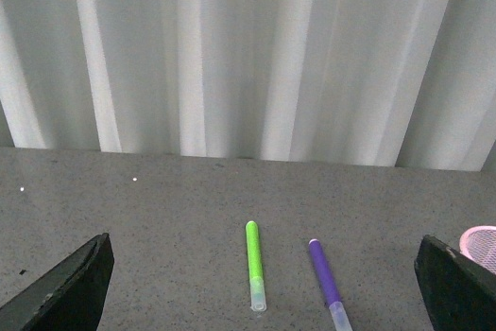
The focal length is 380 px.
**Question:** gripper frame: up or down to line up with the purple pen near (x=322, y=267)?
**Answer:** Down.

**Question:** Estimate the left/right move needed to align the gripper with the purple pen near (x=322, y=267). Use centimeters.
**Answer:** 10.5 cm right.

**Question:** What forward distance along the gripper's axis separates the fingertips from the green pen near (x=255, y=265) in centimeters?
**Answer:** 25.3 cm.

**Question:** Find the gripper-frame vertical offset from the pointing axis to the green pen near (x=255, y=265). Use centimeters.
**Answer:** 24.9 cm down.

